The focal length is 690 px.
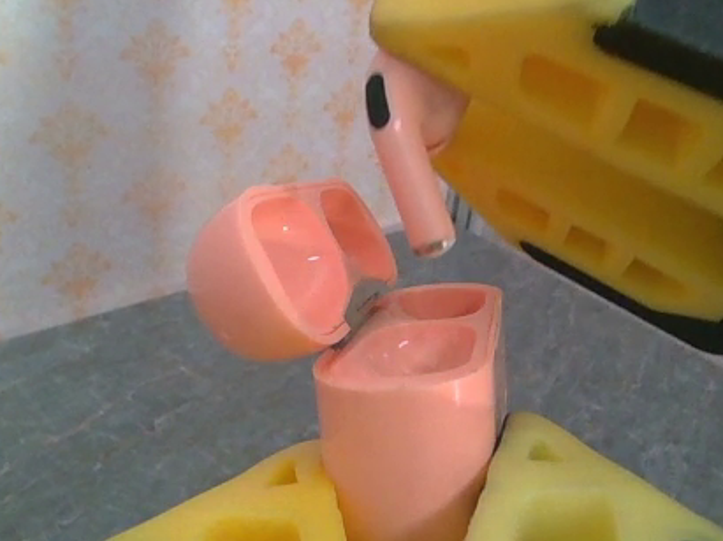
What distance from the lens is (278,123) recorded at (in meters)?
0.679

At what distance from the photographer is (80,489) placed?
1.492ft

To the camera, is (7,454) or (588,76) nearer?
(588,76)

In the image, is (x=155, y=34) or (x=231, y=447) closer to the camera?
(x=231, y=447)

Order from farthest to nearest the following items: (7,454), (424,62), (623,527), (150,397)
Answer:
(150,397)
(7,454)
(424,62)
(623,527)

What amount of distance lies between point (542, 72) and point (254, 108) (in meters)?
0.602

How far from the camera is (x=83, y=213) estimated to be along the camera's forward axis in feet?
1.926

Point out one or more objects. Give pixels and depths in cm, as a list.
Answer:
- pink case (410,440): 7.4 cm
- pink earbud (410,165): 8.3 cm

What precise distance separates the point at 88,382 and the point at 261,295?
0.512m

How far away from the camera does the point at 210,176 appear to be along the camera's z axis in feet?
2.148

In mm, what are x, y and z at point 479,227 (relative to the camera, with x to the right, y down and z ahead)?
(156, -57, 903)

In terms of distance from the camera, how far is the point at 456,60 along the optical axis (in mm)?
83

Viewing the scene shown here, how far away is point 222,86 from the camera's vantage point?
621mm

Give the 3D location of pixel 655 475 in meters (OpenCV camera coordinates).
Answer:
(0.222, 0.155, 0.523)

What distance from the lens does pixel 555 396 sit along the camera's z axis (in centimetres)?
59.3

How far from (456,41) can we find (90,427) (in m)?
0.486

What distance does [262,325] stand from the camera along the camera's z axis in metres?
0.079

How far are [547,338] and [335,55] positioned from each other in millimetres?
352
